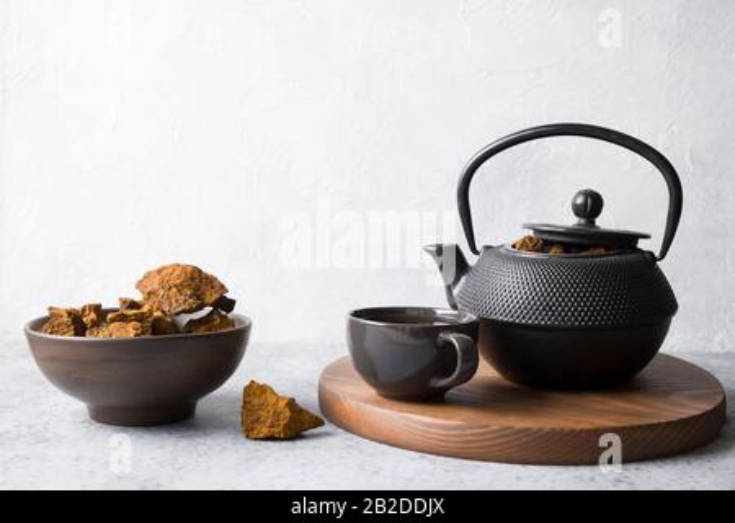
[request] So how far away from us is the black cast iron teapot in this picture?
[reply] Roughly 101.0 centimeters
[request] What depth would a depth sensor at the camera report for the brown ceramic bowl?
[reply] Roughly 97.2 centimeters
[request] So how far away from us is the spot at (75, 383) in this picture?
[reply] Roughly 97.9 centimeters
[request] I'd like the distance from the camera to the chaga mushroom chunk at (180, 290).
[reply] Roughly 102.0 centimeters
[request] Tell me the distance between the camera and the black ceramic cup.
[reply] Roughly 96.9 centimeters
